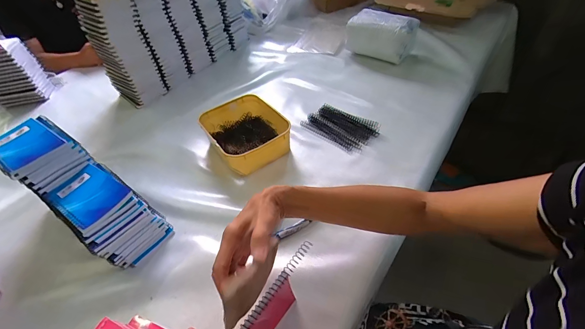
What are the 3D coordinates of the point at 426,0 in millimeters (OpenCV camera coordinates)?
(498, -610, 1044)

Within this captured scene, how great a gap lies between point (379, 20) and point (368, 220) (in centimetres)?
69.2

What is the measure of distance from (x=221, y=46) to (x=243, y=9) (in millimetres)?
179

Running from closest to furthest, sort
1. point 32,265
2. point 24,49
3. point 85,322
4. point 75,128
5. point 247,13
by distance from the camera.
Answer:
point 85,322 → point 32,265 → point 75,128 → point 24,49 → point 247,13

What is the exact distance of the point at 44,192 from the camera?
1.496 ft

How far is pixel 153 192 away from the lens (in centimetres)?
59.0

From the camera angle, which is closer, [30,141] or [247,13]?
[30,141]

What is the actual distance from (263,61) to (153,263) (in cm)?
75.8

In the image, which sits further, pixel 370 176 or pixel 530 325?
pixel 370 176

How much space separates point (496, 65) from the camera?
1.262m

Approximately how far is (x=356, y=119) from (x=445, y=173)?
38.80 inches

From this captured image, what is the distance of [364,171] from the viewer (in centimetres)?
59.0

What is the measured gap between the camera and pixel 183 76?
93.7cm

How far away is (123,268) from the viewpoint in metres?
0.472

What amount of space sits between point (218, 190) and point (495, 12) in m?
1.189

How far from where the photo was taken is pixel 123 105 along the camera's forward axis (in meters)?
0.839

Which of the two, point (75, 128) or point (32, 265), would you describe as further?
point (75, 128)

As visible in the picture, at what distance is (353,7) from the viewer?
1246 millimetres

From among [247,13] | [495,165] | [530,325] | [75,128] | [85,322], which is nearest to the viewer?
[530,325]

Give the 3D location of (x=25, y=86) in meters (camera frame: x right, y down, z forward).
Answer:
(-0.817, -0.240, 0.860)

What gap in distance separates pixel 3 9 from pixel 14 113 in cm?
53.6

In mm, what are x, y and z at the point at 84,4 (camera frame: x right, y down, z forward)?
(-500, -384, 675)

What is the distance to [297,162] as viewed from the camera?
0.620 metres
